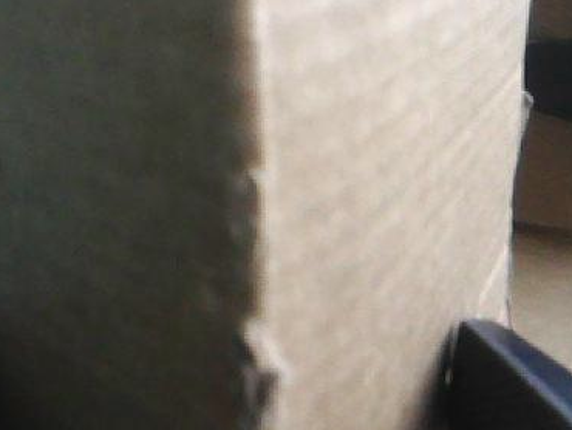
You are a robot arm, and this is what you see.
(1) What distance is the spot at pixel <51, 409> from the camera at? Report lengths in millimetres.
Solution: around 103 mm
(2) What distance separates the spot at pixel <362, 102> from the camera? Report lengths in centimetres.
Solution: around 8.1 cm
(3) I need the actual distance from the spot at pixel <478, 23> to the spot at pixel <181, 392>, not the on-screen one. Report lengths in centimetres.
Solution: around 6.5 cm
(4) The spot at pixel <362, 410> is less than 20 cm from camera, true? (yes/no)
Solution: yes
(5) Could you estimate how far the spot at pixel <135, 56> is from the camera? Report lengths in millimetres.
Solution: around 70 mm
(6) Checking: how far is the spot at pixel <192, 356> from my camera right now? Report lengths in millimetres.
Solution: around 78 mm
